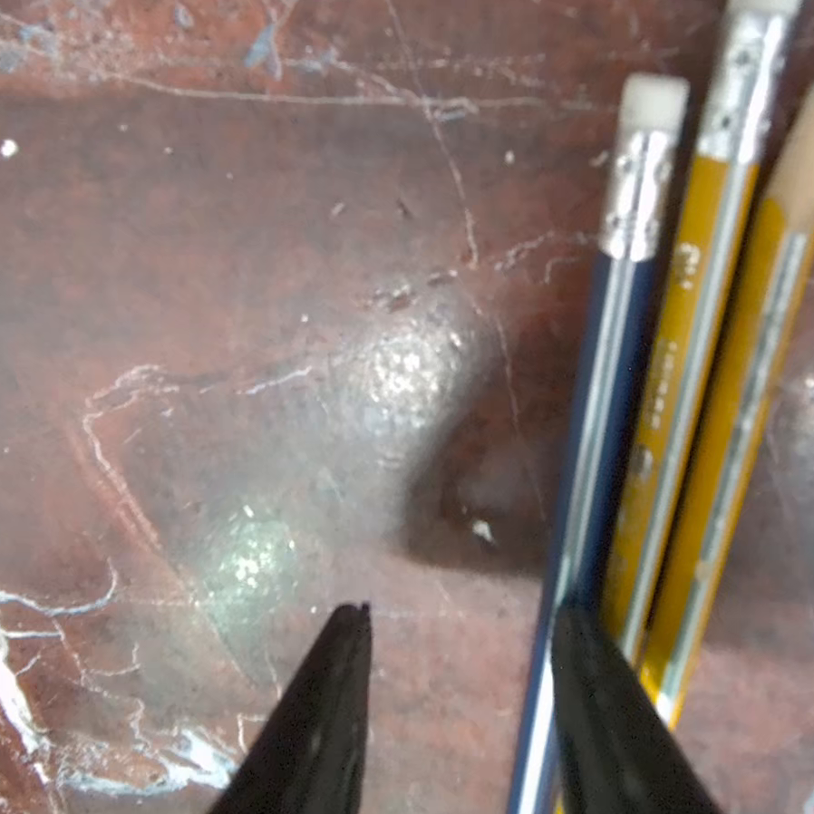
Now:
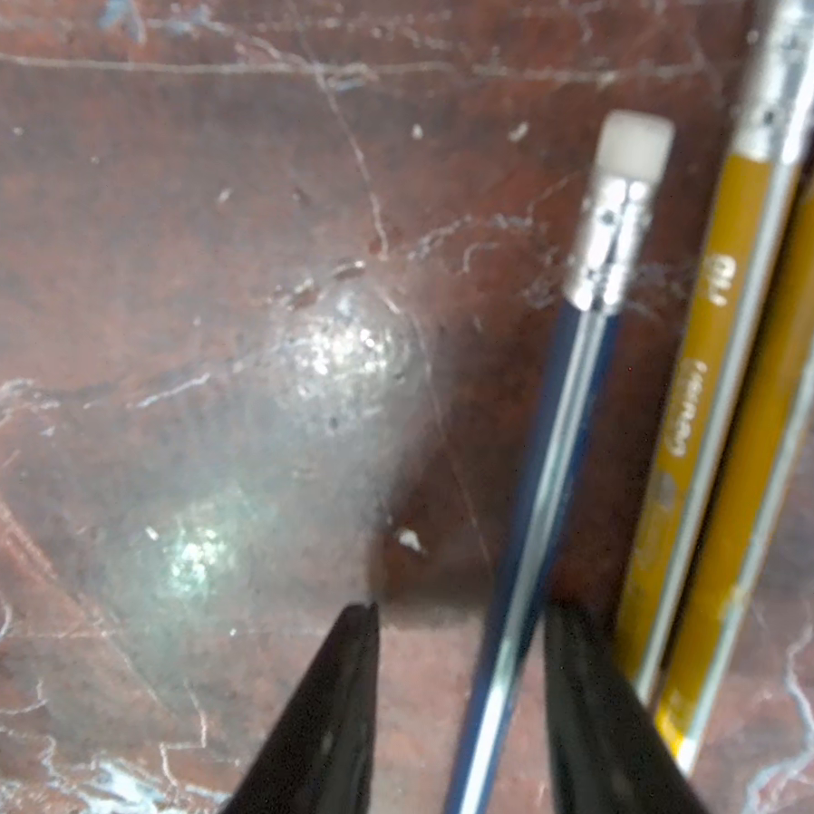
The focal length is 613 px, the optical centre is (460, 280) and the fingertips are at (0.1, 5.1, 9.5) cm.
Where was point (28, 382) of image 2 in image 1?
[154, 367]
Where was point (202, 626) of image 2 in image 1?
[286, 602]
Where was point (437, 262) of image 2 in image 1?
[521, 273]
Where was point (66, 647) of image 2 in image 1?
[162, 615]
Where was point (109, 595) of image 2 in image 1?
[205, 567]
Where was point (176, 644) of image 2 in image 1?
[261, 618]
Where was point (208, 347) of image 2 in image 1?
[312, 342]
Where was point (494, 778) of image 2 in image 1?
[548, 771]
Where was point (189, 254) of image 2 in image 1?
[303, 259]
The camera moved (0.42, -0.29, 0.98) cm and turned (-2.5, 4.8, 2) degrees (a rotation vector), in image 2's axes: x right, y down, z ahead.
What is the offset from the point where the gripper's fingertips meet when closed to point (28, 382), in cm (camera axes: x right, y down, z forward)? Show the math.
Match in image 1: (154, 367)
Lens distortion: small
Without the rotation = (154, 367) rotated by (2.5, -4.8, -2) degrees = (92, 355)
Disparity in x = 92 - 28 = 64 px
Pixels from centre = 92 - 460 = -368 px
Depth = (focal length × move right - pixels from centre × move ahead) / disparity = (613 × 0.42 - (-368) × 0.98) / 64 = (257.46 - (-360.64)) / 64 = 618.1 / 64 = 9.7 cm
Right of the camera = (x - centre x) × depth / focal length = (28 - 460) × 9.7 / 613 = -6.8 cm
Down from the camera = (y - centre y) × depth / focal length = (382 - 280) × 9.7 / 613 = 1.6 cm
From the fingertips = (right, down, depth) - fingertips = (-6.8, 1.6, 9.7) - (0.1, 5.1, 9.5) = (-6.9, -3.5, 0.2) cm
Between the fingers? no
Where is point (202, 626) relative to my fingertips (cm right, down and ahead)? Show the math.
Match in image 1: (286, 602)
Lens distortion: small
Without the rotation = (286, 602) rotated by (2.5, -4.8, -2) degrees = (245, 583)
Disparity in x = 245 - 202 = 43 px
Pixels from centre = 245 - 460 = -215 px
Depth = (focal length × move right - pixels from centre × move ahead) / disparity = (613 × 0.42 - (-215) × 0.98) / 43 = (257.46 - (-210.7)) / 43 = 468.16 / 43 = 10.9 cm
Right of the camera ≈ -4.6 cm
Down from the camera ≈ 5.7 cm
From the fingertips = (right, down, depth) - fingertips = (-4.6, 5.7, 10.9) - (0.1, 5.1, 9.5) = (-4.7, 0.6, 1.4) cm
Between the fingers? maybe
